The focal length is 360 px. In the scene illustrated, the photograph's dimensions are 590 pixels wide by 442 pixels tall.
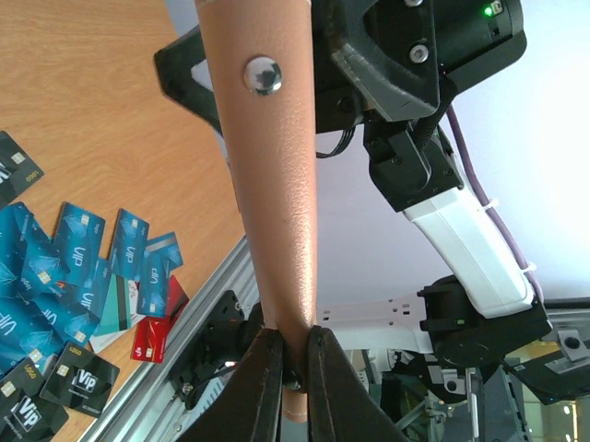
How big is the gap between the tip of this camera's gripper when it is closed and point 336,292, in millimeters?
800

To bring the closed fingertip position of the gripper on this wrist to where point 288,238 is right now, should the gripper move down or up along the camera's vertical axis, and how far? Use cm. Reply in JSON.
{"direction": "up", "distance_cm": 3.0}

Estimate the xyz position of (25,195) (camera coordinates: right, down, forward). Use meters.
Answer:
(-0.267, -0.023, 0.357)

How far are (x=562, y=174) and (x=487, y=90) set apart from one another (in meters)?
0.200

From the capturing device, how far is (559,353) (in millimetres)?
710

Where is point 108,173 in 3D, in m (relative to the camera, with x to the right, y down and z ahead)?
(-0.233, -0.057, 0.455)

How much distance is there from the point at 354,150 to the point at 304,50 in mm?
653

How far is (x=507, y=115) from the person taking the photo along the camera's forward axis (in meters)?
0.594

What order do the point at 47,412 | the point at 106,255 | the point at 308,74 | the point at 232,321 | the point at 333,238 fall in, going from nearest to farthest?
the point at 308,74, the point at 47,412, the point at 106,255, the point at 232,321, the point at 333,238

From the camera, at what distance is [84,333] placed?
0.383 m

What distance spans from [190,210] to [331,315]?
0.287m

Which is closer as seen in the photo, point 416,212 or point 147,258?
point 416,212

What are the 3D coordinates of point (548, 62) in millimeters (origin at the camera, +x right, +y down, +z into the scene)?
(391, -238, 544)

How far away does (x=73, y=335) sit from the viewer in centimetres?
37.3

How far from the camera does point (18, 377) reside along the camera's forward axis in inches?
12.58

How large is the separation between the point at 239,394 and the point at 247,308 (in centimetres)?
66.8

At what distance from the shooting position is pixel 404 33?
0.146 meters

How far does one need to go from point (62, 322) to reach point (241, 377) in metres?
0.380

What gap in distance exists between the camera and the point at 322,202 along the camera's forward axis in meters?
0.771

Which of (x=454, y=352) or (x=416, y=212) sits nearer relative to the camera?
(x=416, y=212)

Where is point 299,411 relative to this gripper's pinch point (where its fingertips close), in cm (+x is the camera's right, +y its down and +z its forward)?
(0.1, 1.6, -0.3)

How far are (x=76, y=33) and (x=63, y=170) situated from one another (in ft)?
0.601

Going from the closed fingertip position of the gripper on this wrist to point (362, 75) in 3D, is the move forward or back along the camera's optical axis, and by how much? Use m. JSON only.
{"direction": "forward", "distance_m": 0.019}

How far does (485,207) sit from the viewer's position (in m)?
0.328

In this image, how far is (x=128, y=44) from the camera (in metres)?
0.524

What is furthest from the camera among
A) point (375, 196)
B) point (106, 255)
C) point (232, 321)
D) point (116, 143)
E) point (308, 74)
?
point (375, 196)

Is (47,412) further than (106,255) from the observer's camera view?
No
